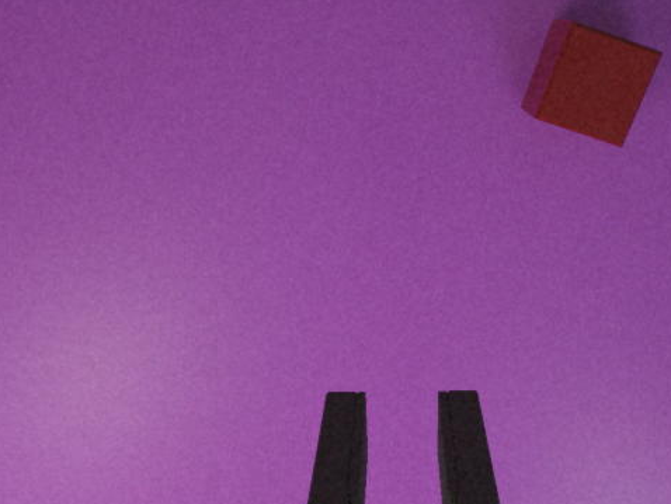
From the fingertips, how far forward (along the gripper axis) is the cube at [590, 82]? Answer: Depth-wise, along the approach, the cube at [590, 82] lies in front of the fingers by 118 mm.
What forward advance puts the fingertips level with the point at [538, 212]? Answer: The forward distance from the fingertips along the gripper's axis to the point at [538, 212] is 151 mm.
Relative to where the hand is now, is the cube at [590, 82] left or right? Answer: Measured against the claw, the cube at [590, 82] lies right.
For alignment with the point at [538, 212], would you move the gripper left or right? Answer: The side of the gripper that the point at [538, 212] is on is the right.
